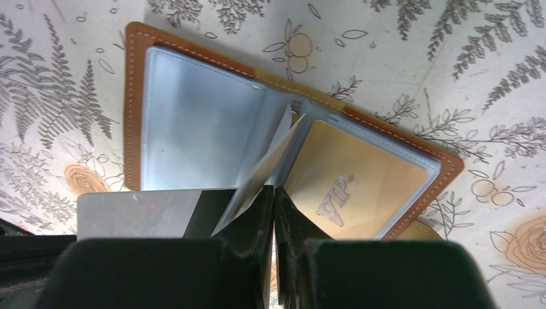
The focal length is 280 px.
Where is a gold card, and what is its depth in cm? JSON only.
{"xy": [351, 183], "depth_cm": 13.8}
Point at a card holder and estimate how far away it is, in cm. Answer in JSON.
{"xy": [207, 105], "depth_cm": 13.5}
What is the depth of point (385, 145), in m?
0.12
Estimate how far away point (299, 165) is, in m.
0.14
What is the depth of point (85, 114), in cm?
17.1
